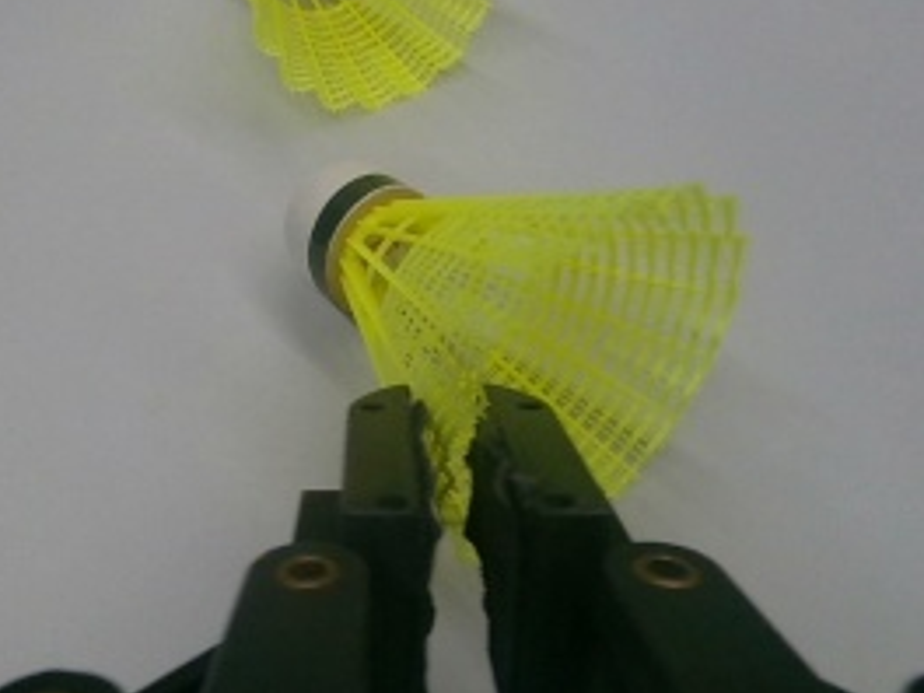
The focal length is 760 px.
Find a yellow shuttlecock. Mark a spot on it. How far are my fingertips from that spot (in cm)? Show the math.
Where the fingertips would meet: pixel (440, 443), depth: about 11.2 cm
Yellow shuttlecock: pixel (362, 40), depth: about 19.6 cm
Ahead = object depth - fingertip depth = 19.6 - 11.2 = 8.4 cm
Right of the fingertips: about -1.3 cm
Down from the fingertips: about -9.9 cm
Straight-line distance = sqrt(ahead^2 + right^2 + down^2) = sqrt(8.4^2 + (-1.3)^2 + (-9.9)^2) = 13.0 cm
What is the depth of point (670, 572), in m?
0.07
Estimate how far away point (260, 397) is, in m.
0.15
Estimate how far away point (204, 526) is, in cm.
13.8
